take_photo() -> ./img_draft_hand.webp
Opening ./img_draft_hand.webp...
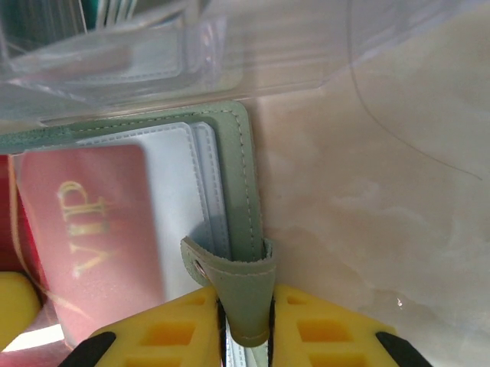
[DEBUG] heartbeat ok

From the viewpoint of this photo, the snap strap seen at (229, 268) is 3.1 in away.
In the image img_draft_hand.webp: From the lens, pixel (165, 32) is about 3.3 in away.
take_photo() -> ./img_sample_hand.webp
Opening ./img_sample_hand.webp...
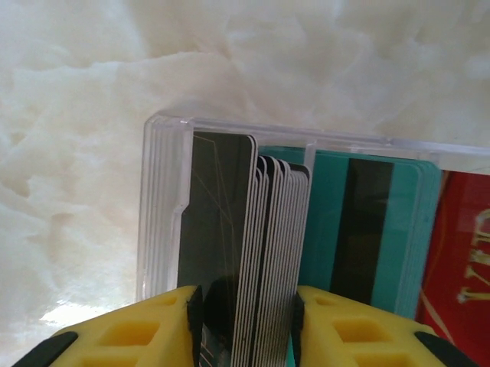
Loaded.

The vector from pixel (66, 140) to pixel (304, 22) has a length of 4.2 in.
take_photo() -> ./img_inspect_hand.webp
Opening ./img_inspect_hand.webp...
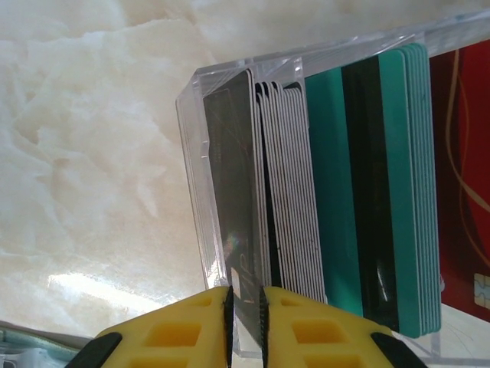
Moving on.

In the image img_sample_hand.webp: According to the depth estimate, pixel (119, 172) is 4.8 in from the camera.
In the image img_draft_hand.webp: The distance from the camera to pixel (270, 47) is 3.2 in.
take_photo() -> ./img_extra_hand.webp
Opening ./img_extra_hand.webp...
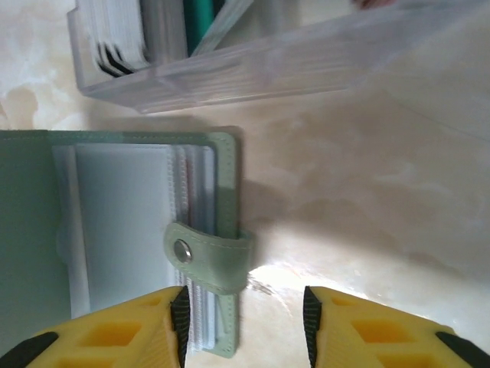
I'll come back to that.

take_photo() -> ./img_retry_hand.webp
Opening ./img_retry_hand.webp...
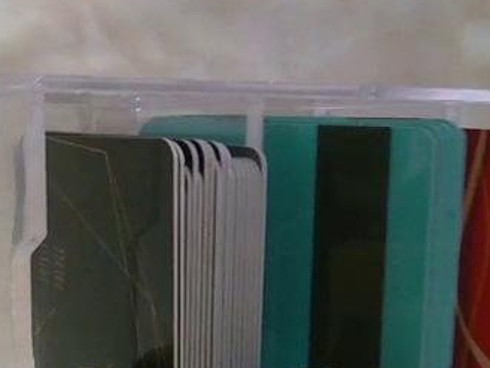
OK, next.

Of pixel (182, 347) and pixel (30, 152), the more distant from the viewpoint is pixel (30, 152).
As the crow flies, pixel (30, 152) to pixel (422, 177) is 3.2 in.
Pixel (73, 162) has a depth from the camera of 3.9 in.
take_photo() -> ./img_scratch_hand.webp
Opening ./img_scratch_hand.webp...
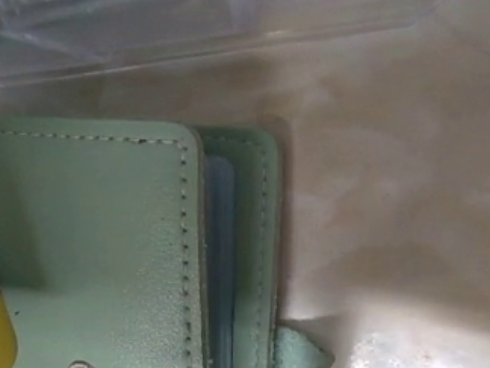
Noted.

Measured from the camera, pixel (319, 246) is 4.7 in away.
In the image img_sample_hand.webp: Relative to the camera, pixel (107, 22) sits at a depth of 4.5 in.
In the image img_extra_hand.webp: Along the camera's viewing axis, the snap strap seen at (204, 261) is 4.5 in out.
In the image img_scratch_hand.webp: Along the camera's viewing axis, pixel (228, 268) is 4.6 in out.
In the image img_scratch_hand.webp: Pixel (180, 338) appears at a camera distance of 4.3 in.
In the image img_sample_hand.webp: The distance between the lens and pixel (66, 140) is 4.6 in.
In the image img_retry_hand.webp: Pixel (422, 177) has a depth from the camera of 3.8 in.
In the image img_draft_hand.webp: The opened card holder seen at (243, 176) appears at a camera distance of 3.4 in.
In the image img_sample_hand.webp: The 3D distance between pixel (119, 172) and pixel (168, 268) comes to 1.8 in.
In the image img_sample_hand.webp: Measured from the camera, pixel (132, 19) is 4.5 in away.
